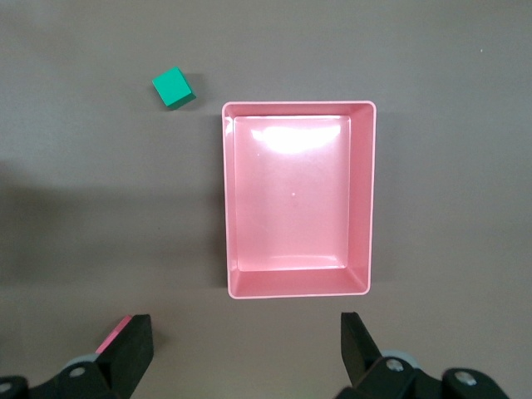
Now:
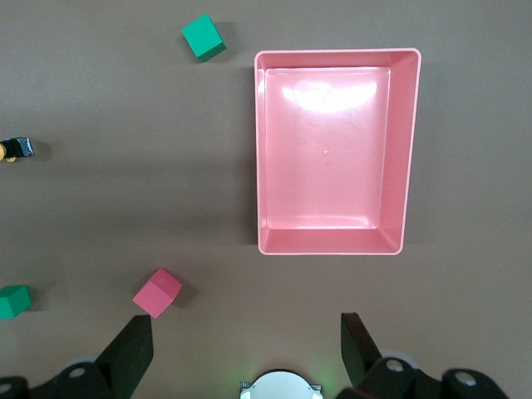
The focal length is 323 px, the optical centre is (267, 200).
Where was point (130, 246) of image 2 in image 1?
[94, 293]
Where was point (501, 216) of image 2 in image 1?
[461, 252]
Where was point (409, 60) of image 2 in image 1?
[366, 111]
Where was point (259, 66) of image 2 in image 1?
[227, 115]
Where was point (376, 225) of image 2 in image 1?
[344, 265]
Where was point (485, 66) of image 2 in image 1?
[433, 115]
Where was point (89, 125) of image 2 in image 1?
[56, 170]
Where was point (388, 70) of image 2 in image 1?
[349, 118]
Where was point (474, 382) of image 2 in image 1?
on the gripper
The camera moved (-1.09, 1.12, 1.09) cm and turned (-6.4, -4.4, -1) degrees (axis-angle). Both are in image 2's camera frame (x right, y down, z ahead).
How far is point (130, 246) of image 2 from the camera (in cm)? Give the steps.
In image 1: (94, 293)
Lens distortion: small
Without the rotation = (94, 293) rotated by (6.4, 4.4, 1) degrees = (127, 250)
Shift in y = 250 - 246 = 4 px, too small to triangulate
Depth by eye ≈ 66.4 cm
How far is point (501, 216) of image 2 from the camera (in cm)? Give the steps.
In image 1: (461, 252)
Lens distortion: small
Without the rotation = (461, 252) rotated by (6.4, 4.4, 1) degrees = (493, 221)
Shift in x = 493 - 501 = -8 px, too small to triangulate
Depth by eye ≈ 61.4 cm
